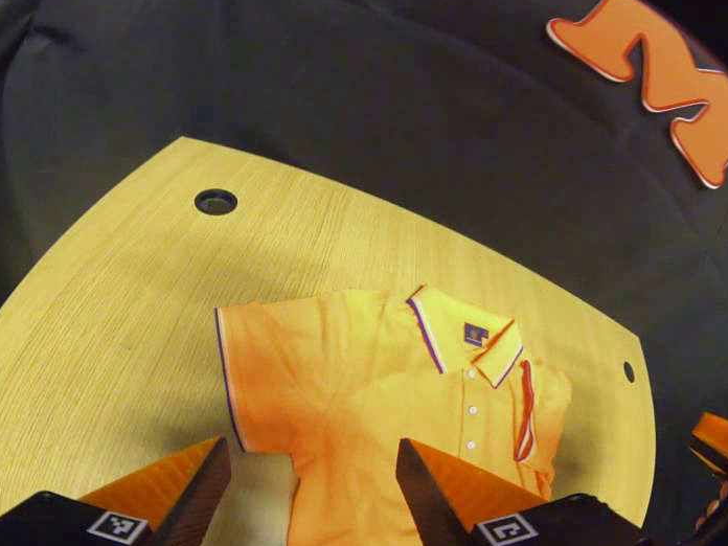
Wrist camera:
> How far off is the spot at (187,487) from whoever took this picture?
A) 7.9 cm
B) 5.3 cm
A
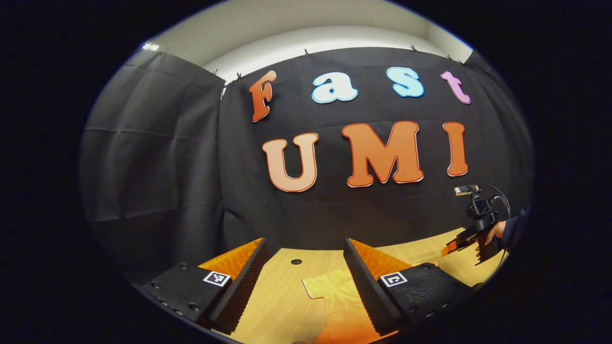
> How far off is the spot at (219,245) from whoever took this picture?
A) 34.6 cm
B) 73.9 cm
B
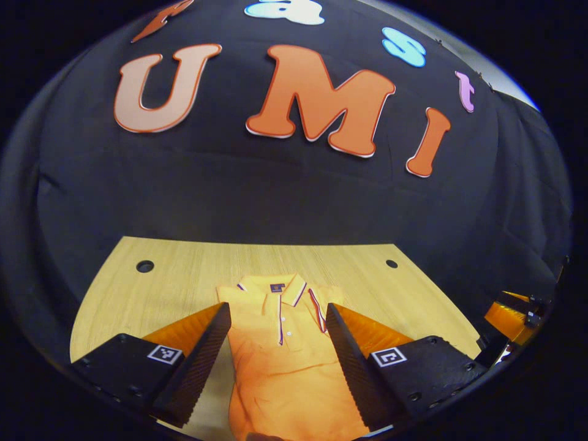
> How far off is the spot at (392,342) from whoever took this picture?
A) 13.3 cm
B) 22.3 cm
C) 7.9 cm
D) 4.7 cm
C
